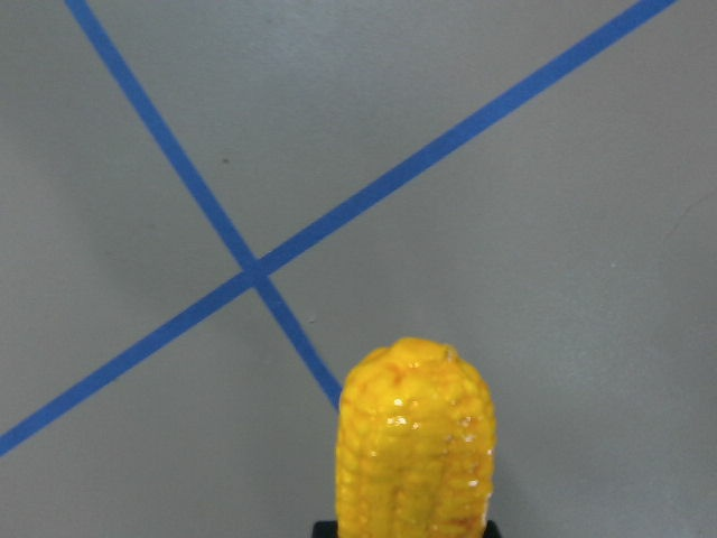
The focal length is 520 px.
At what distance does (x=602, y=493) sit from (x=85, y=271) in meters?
0.305

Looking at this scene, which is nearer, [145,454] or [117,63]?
[117,63]

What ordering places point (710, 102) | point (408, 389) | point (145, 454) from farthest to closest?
point (145, 454), point (710, 102), point (408, 389)

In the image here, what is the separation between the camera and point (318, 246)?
0.274 m

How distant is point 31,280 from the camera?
288 mm

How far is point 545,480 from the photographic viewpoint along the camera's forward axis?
27.7cm

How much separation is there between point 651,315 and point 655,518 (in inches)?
4.33

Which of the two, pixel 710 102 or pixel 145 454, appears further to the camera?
pixel 145 454

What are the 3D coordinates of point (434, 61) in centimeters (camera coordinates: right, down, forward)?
(3.8, -10.4, 26.0)

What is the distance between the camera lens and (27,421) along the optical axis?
0.297 meters

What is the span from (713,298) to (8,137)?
0.381 metres

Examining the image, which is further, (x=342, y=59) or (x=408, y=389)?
(x=342, y=59)

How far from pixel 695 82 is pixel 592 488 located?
213 mm

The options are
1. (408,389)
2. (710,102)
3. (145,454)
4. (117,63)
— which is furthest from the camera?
(145,454)

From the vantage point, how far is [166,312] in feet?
0.933

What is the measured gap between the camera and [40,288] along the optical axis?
11.35 inches

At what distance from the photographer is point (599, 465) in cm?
27.4

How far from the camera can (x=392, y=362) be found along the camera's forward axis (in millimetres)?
156

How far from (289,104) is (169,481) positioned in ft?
0.722

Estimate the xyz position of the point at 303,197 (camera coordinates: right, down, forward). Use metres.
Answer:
(-0.029, -0.037, 0.272)

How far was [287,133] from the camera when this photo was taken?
0.269 m

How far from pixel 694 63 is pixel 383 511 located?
9.95 inches

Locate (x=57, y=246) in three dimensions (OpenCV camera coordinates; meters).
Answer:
(-0.166, -0.012, 0.285)
